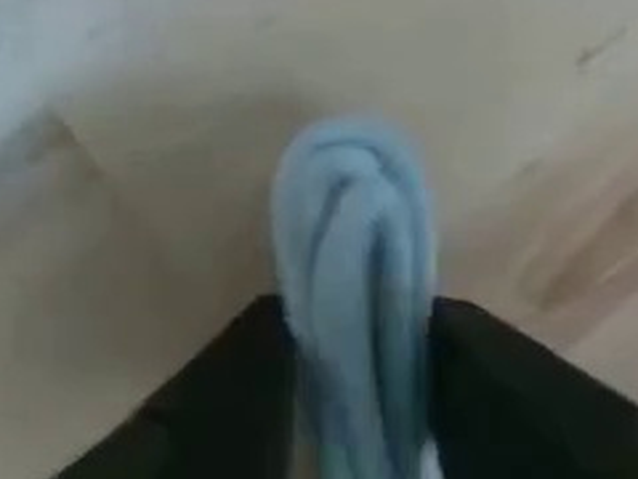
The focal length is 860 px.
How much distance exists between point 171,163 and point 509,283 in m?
0.046

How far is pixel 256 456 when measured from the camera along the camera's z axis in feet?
0.231

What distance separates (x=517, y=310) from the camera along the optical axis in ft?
0.373

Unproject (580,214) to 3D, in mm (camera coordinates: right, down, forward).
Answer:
(34, -3, 114)

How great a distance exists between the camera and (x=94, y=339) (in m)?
0.103

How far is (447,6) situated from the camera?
0.108 m

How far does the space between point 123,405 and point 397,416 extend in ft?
0.107

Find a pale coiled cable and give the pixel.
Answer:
[352,347]

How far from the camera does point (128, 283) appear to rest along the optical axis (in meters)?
0.103

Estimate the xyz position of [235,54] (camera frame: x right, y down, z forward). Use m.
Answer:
(-0.010, -0.022, 0.104)

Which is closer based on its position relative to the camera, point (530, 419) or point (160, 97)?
point (530, 419)

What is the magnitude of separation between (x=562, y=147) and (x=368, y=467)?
4.8 cm

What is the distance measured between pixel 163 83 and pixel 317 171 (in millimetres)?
21

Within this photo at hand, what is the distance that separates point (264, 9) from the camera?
0.104 m

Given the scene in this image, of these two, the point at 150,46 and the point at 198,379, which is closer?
the point at 198,379

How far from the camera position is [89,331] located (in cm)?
10.3

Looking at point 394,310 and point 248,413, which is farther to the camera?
point 394,310

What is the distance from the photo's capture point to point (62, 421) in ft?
0.339
